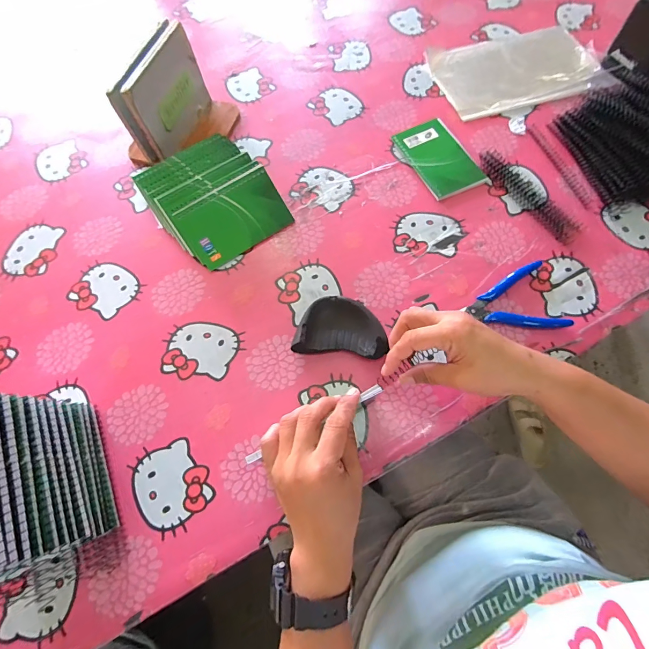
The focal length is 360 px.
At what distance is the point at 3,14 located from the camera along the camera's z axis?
0.744 meters

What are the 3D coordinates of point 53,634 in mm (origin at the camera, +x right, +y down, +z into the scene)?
(-248, 283, 326)

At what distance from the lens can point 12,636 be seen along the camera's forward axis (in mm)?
324

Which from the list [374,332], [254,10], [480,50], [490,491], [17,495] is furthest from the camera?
[254,10]

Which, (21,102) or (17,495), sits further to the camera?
(21,102)

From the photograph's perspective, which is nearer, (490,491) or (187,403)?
(187,403)

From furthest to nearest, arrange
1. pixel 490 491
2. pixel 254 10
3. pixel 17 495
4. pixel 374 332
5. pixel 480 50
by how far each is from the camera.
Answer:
pixel 254 10, pixel 480 50, pixel 490 491, pixel 374 332, pixel 17 495

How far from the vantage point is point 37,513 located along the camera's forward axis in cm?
27.5

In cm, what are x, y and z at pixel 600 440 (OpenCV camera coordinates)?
(22.7, 9.6, 29.3)

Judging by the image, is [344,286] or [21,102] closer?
[344,286]

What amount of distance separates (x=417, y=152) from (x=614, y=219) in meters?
0.271

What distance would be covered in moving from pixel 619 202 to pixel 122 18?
92.2 cm

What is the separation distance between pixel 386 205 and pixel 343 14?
0.441 meters

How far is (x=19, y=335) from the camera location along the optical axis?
0.436m

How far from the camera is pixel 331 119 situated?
0.554m

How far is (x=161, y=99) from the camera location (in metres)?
0.476

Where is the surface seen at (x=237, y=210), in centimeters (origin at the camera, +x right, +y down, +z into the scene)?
(-11.2, -14.6, 45.6)

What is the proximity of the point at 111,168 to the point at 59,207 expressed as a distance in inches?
3.64

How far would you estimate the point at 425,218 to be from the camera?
0.477 metres

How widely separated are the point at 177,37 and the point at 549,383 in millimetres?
605

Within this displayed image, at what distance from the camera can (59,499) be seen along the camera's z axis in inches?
11.74

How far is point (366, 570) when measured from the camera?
1.398 feet

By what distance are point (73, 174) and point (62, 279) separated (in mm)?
186
